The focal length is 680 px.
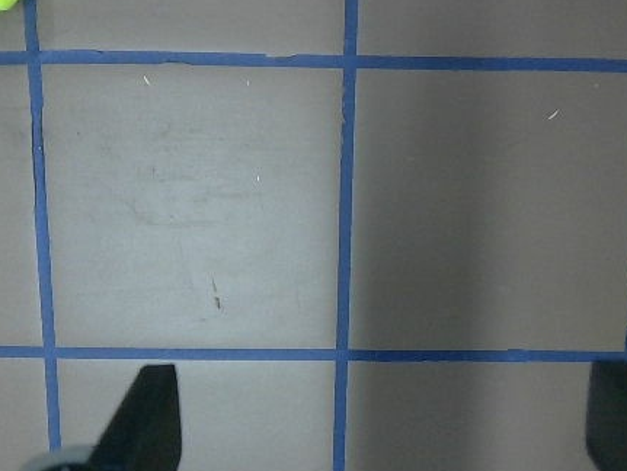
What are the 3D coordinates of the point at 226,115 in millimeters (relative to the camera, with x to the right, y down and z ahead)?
(-67, -93, 525)

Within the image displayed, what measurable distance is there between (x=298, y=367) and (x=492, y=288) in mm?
172

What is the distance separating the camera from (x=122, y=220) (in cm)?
54.4

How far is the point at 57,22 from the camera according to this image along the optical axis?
0.511 metres

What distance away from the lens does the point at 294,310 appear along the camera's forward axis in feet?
1.833

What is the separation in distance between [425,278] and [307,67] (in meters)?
0.192

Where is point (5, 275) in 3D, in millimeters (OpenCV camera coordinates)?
(-247, 32, 555)

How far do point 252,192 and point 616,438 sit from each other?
0.429m

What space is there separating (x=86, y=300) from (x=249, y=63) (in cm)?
23.2

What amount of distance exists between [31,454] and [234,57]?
37.5 cm

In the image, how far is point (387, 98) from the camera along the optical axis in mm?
521

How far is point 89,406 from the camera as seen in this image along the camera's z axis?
1.901 ft

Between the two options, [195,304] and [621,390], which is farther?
[195,304]

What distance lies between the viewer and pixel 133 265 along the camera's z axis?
1.811ft

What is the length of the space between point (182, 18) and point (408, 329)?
303 mm

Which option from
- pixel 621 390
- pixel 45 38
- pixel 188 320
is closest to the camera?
pixel 621 390

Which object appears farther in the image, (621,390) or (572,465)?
(572,465)

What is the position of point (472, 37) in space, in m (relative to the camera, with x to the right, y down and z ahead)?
(0.121, -0.151, 0.510)

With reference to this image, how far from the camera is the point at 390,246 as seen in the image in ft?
1.793

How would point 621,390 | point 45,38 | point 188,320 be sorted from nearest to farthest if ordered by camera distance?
point 621,390 → point 45,38 → point 188,320

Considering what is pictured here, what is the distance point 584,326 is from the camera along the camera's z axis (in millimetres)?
559

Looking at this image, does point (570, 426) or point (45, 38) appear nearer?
point (45, 38)

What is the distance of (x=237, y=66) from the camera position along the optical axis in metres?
0.517
